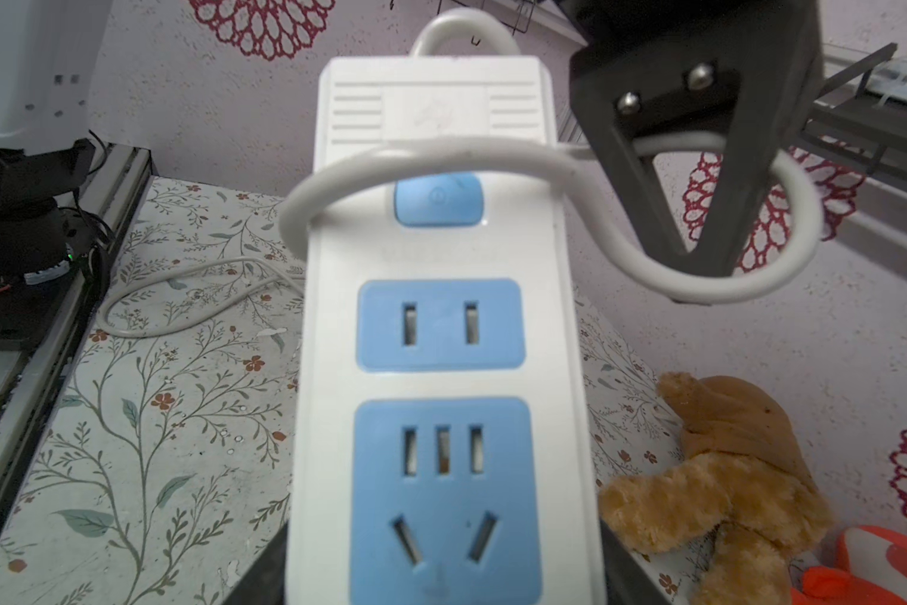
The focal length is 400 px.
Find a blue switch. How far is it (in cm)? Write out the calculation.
Pixel: (441, 200)
Opposite edges: (395, 201), (482, 198)
Apparent size = sqrt((482 - 395)**2 + (201 - 198)**2) = 87 px
Physical size ~ 1.9 cm
Depth = focal length * physical size / apparent size = 400 * 1.9 / 87 = 8.7 cm
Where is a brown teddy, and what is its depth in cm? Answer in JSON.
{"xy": [743, 486], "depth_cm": 36.5}
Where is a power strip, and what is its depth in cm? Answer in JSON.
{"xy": [445, 568], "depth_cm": 7.3}
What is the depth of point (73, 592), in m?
0.23
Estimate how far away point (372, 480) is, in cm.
7.6
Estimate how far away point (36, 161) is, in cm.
29.7
